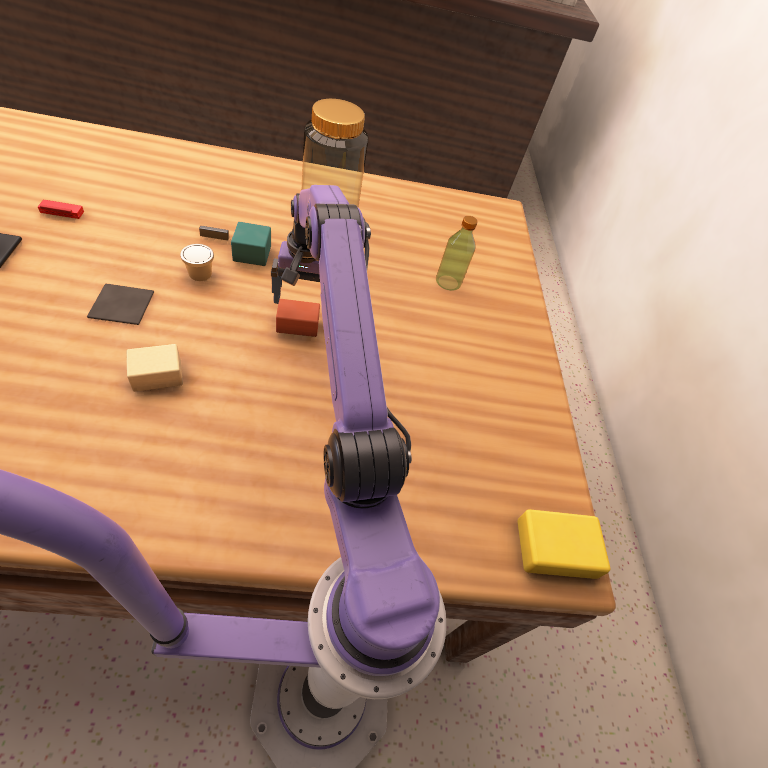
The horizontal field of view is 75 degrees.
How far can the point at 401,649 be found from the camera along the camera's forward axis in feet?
1.606

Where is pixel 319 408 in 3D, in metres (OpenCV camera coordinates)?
(-0.129, 0.049, 0.989)

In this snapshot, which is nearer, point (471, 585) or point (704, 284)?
point (471, 585)

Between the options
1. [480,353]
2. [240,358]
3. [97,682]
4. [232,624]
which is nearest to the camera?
[232,624]

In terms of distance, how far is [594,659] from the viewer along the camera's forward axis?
1540mm

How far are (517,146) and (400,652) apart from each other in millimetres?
2559

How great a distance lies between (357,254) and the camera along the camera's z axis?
1.918 feet

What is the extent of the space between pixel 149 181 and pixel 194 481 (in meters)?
0.904

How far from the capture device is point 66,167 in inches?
51.29

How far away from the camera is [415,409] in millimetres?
1028

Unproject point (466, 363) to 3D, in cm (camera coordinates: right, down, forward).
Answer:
(18.8, -4.7, 112.9)

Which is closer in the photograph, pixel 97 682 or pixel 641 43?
pixel 97 682

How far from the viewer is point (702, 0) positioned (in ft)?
6.081

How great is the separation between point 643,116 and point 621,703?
224.8cm

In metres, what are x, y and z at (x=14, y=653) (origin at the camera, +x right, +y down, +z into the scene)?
(-0.970, 0.708, 1.301)

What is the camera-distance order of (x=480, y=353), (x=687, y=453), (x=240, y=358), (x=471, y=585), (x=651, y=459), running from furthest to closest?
(x=651, y=459), (x=687, y=453), (x=480, y=353), (x=240, y=358), (x=471, y=585)

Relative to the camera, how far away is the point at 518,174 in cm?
328.8

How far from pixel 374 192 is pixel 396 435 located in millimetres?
1137

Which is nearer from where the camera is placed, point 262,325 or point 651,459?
point 262,325

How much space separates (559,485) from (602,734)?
0.962m

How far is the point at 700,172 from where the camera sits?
174.2cm

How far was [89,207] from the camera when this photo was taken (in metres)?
1.225

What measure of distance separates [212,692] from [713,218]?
2.102 m
